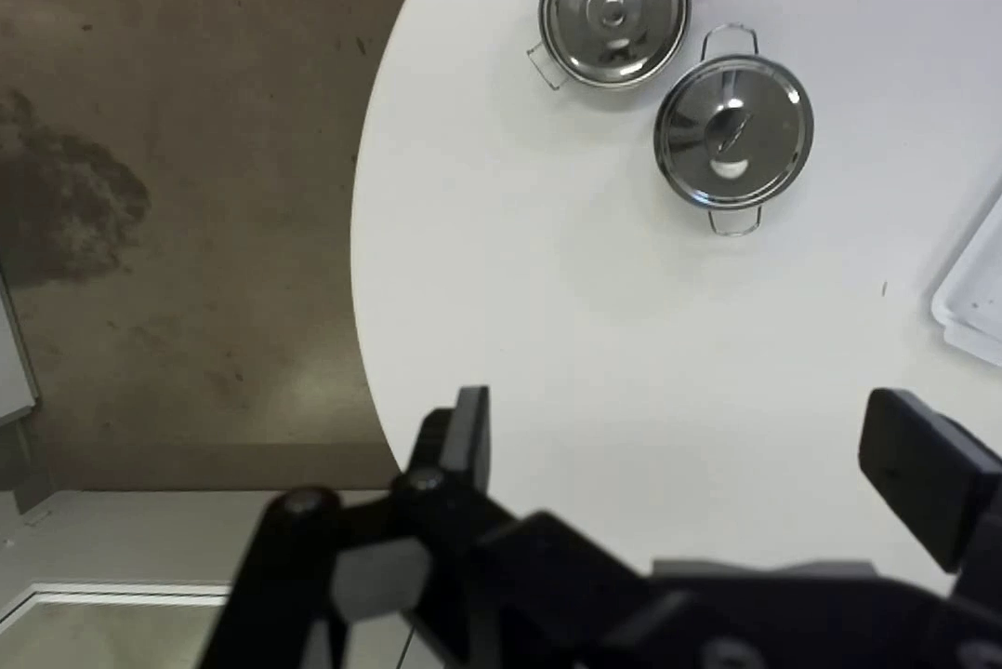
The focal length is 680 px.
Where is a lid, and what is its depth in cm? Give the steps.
Position in the image: (613, 37)
Endpoints: (544, 43), (679, 43)
Apparent size = 679 − 544 = 135 px
Physical size ≈ 9.2 cm
Distance from the camera = focal length × physical size ÷ apparent size = 680 × 9.2 ÷ 135 = 46.3 cm
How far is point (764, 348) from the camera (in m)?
0.547
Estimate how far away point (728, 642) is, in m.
0.074
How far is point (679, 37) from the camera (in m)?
0.462
